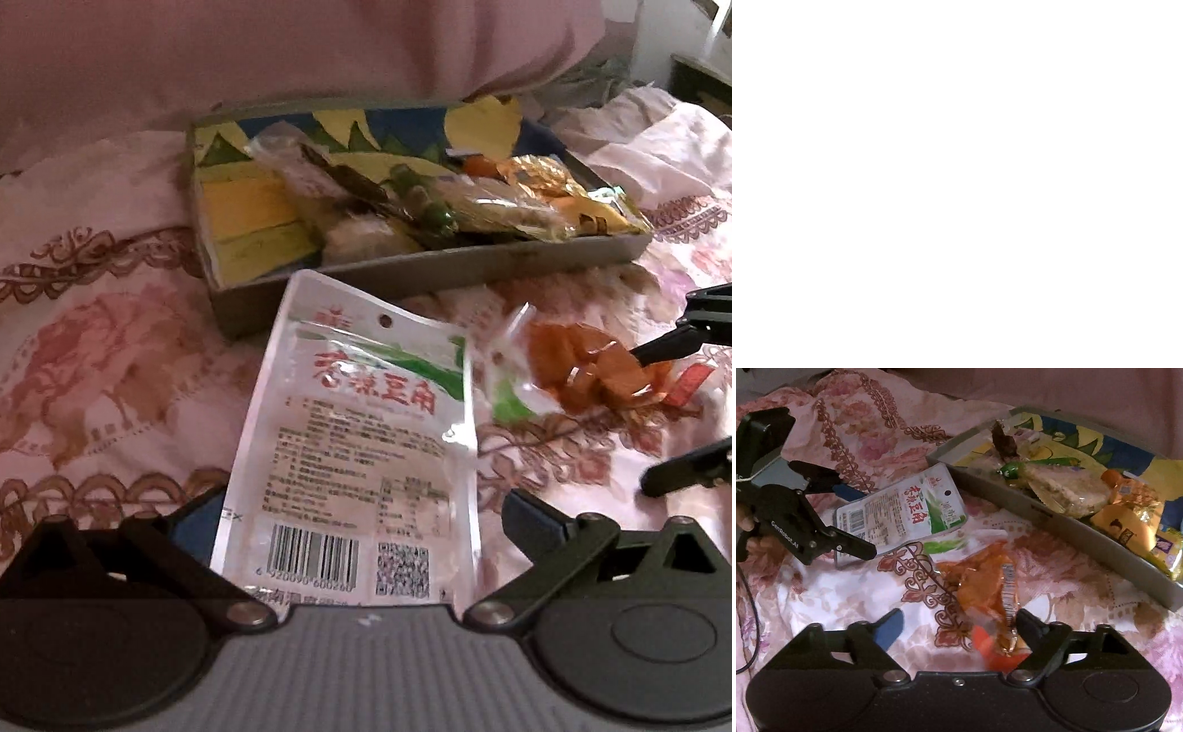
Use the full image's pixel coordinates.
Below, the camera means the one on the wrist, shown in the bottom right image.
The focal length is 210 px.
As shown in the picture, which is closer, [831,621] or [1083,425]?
[831,621]

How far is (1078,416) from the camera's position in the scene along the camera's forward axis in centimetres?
37.6

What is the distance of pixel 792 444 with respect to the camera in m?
0.357

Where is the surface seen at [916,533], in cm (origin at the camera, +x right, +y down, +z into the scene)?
(-4.5, -1.7, 22.7)

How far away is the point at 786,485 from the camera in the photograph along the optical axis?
6.18 inches

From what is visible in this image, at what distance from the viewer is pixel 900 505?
0.803 ft

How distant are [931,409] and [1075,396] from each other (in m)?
0.372

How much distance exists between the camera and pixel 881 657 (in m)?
0.063

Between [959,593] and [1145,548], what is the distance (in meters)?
0.152

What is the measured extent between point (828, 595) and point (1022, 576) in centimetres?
18.3

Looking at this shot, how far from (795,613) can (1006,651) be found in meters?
0.180

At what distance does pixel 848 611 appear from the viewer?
0.167 metres

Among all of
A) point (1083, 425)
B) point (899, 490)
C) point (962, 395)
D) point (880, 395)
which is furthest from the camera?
point (962, 395)

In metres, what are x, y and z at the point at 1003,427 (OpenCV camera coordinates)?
(0.059, -0.165, 0.256)

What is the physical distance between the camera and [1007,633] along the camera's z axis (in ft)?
0.440

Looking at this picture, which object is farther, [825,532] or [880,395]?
[880,395]

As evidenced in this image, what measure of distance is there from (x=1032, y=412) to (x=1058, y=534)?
0.314m

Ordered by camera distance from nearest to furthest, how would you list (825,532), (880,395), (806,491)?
(825,532), (806,491), (880,395)

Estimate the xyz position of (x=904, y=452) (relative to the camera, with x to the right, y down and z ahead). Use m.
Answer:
(-0.104, -0.185, 0.377)

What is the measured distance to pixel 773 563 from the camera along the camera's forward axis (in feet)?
0.698

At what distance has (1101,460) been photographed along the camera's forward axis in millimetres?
267

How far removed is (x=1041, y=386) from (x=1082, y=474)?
0.443 metres

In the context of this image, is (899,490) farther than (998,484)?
Yes
